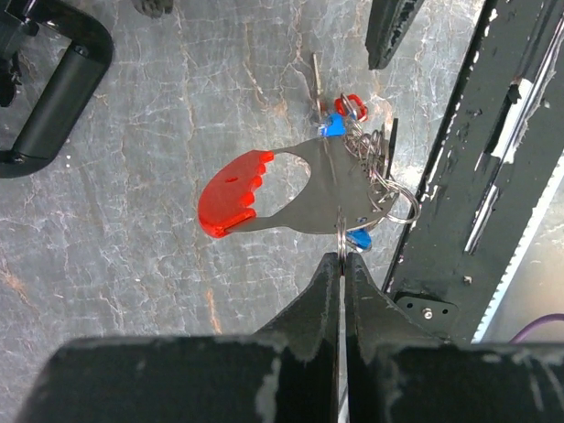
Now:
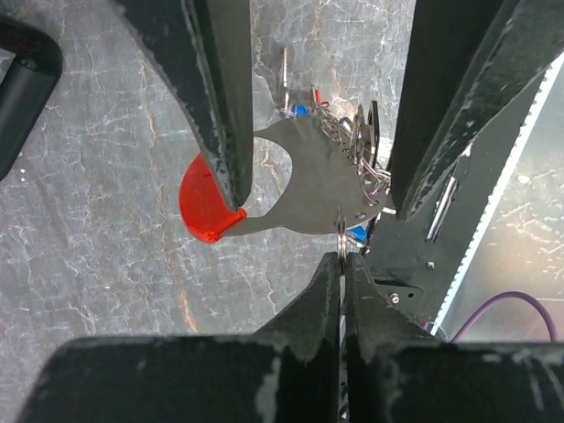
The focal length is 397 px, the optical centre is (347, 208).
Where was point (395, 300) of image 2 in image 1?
[427, 316]
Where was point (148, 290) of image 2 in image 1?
[176, 286]
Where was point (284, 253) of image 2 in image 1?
[313, 256]
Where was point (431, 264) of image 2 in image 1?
[468, 278]
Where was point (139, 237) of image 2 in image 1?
[171, 230]
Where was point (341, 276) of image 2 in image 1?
on the gripper
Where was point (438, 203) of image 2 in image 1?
[477, 213]
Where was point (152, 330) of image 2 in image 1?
[177, 329]
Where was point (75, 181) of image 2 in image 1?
[115, 170]
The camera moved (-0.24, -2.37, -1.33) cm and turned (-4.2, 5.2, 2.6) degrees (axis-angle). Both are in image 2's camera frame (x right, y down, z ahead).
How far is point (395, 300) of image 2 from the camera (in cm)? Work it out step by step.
In image 1: (427, 316)
Lens distortion: small
With the camera's turn undone = (427, 316) rotated by (4.2, -5.2, -2.6) degrees = (393, 281)
Shift in y = 281 − 300 = -19 px
Pixels from centre = 281 − 208 = 73 px
Depth = (focal length × move down − pixels from centre × move ahead) ÷ shift = (397 × (-2.37) − 73 × (-1.33)) ÷ (-19) = (-940.89 − (-97.09)) ÷ (-19) = -843.8 ÷ (-19) = 44.4 cm
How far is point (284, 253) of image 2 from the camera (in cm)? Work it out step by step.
In image 1: (313, 256)
Lens distortion: small
With the camera's turn undone = (313, 256) rotated by (4.2, -5.2, -2.6) degrees = (278, 229)
Shift in y = 229 − 253 = -24 px
Pixels from centre = 229 − 208 = 21 px
Depth = (focal length × move down − pixels from centre × move ahead) ÷ shift = (397 × (-2.37) − 21 × (-1.33)) ÷ (-24) = (-940.89 − (-27.93)) ÷ (-24) = -912.96 ÷ (-24) = 38.0 cm
